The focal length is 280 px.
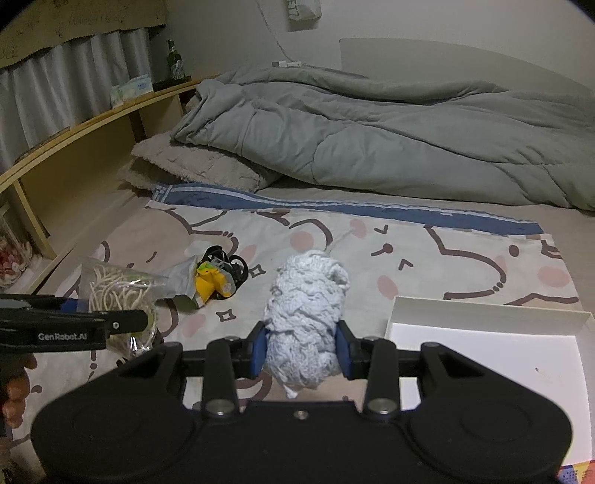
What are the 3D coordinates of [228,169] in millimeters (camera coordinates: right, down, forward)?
(-196, -231, 676)

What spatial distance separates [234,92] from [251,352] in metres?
0.770

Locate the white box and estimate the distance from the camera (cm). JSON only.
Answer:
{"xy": [483, 328], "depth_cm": 30.3}

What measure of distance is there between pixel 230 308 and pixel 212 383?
14.34 inches

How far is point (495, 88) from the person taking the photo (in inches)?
26.91

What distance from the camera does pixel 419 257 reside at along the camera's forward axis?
42.8cm

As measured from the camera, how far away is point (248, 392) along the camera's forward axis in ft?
0.974

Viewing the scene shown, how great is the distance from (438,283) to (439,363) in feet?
1.178

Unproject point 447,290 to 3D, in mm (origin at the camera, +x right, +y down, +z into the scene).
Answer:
(219, 48, 379)

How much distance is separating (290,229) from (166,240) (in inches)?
11.16

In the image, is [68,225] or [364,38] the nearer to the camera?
[68,225]

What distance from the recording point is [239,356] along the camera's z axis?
9.5 centimetres

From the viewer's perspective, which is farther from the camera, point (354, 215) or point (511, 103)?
point (511, 103)

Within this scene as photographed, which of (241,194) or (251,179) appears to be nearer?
(241,194)

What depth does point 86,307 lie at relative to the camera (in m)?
0.189

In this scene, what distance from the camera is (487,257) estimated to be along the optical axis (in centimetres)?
40.5

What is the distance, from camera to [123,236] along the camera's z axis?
21.99 inches

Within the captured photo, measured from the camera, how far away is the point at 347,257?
1.479 ft
